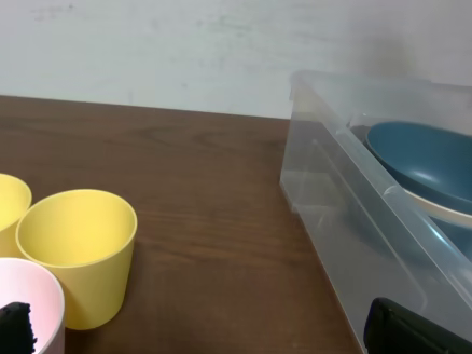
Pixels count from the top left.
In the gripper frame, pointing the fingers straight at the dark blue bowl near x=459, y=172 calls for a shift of 0.31 m to the right and 0.08 m down.
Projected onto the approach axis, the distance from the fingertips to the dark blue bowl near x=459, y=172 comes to 0.30 m.
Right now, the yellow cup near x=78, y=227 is 0.20 m from the gripper tips.
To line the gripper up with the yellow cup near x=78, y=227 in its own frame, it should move 0.09 m to the left and 0.07 m down.
